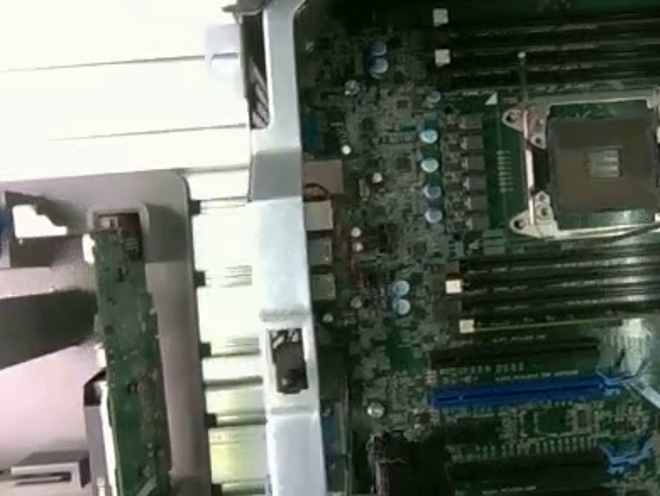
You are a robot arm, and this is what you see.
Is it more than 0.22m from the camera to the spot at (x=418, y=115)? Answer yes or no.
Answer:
yes
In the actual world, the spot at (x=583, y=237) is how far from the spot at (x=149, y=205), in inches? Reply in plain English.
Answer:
A string stretched from the spot at (x=583, y=237) to the spot at (x=149, y=205) would measure 9.2in.
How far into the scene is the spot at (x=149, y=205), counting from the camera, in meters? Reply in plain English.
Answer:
The z-distance from the camera to the spot at (x=149, y=205) is 0.371m.
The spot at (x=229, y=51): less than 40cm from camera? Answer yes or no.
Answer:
yes
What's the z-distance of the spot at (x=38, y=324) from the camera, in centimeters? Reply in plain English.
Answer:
Relative to the camera, the spot at (x=38, y=324) sits at a depth of 32.0cm.
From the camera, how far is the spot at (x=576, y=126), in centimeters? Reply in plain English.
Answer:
The range from the camera to the spot at (x=576, y=126) is 34.4cm.
